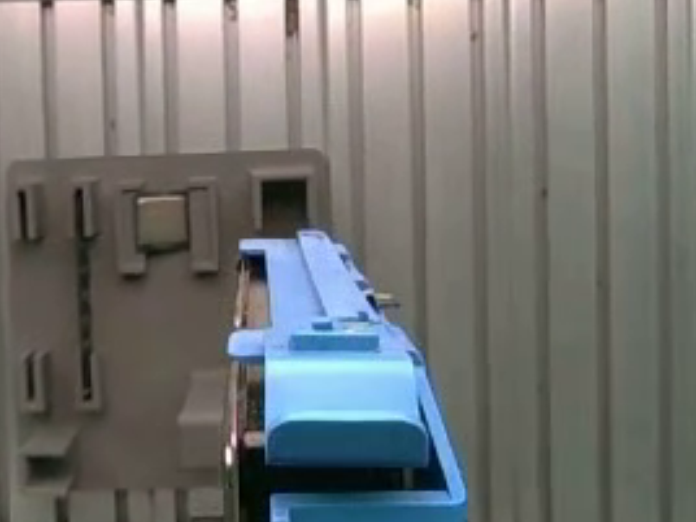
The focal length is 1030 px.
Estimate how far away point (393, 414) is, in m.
0.106
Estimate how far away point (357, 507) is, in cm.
10.6
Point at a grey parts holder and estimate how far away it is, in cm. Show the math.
Position in the image: (123, 240)
Edge pixels: (164, 156), (177, 488)
Apparent size = sqrt((177 - 164)^2 + (488 - 156)^2) = 332 px
Physical size: about 21.8 cm
Distance = focal length * physical size / apparent size = 1030 * 21.8 / 332 = 67.6 cm
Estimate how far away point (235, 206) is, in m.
0.665
